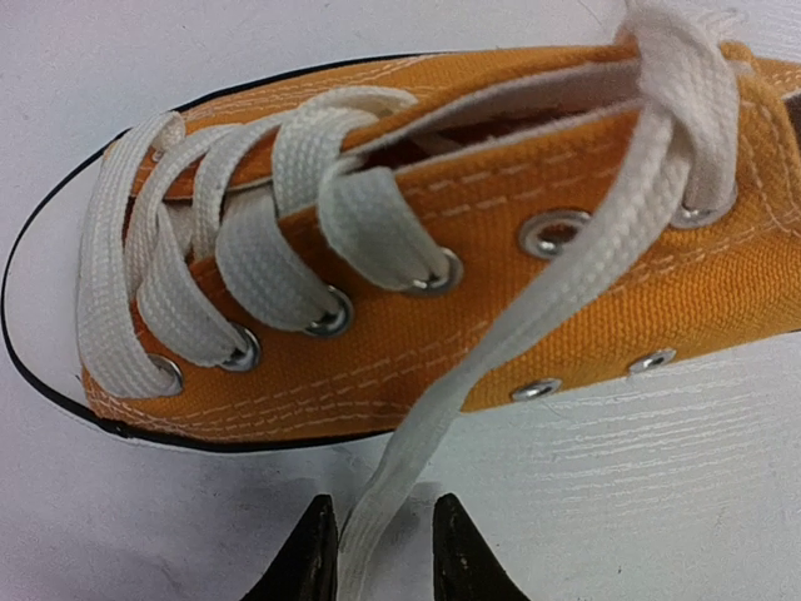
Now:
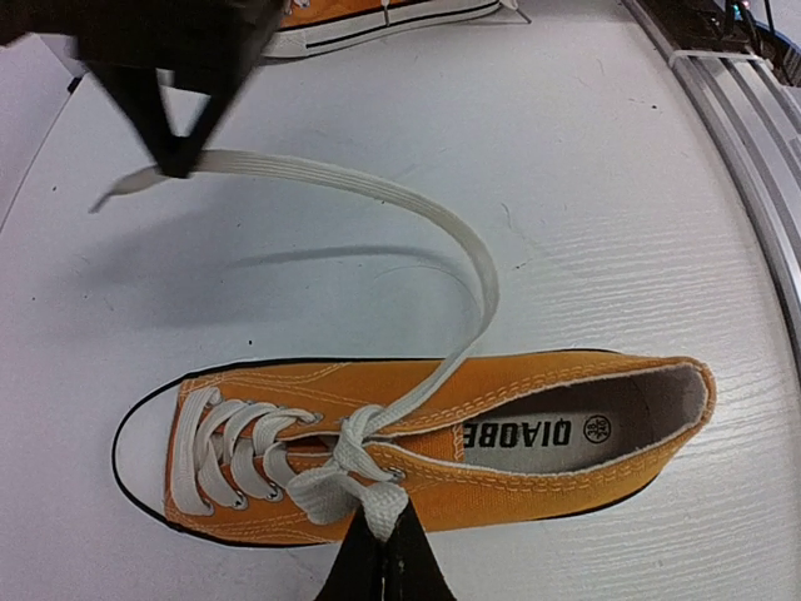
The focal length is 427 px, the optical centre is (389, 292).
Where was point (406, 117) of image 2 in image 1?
out of view
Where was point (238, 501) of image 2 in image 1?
[238, 348]
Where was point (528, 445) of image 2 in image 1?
hidden
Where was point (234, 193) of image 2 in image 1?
out of view
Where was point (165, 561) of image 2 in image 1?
[123, 482]
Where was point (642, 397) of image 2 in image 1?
out of view
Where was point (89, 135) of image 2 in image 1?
out of view
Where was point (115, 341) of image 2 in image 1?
[29, 155]
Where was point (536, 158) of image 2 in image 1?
out of view
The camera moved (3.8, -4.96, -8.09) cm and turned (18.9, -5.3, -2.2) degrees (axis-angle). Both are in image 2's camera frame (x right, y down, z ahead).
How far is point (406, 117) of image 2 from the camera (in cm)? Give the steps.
In image 1: out of view, so can't triangulate
Depth by eye ≈ 26.4 cm
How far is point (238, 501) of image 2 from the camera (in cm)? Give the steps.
In image 1: (238, 348)
Lens distortion: too large to triangulate
Depth by eye ≈ 14.0 cm
